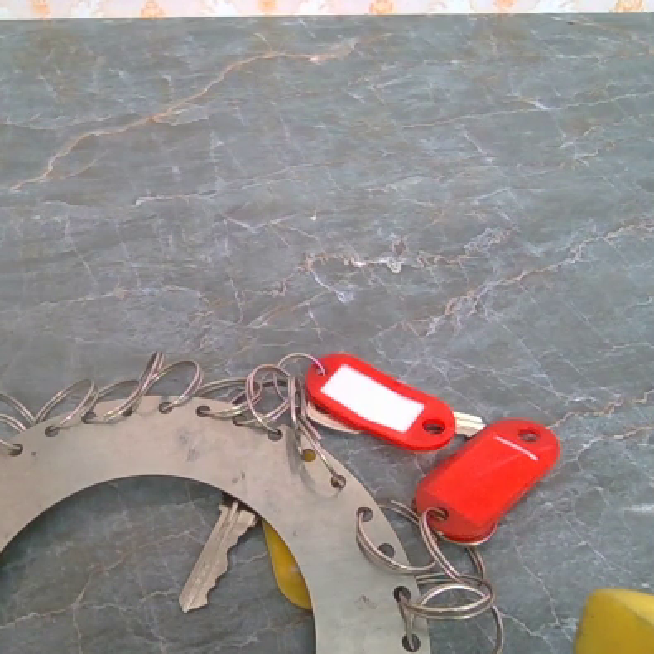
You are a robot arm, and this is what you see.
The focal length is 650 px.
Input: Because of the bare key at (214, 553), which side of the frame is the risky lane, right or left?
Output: left
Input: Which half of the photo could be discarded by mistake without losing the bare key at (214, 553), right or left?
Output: right
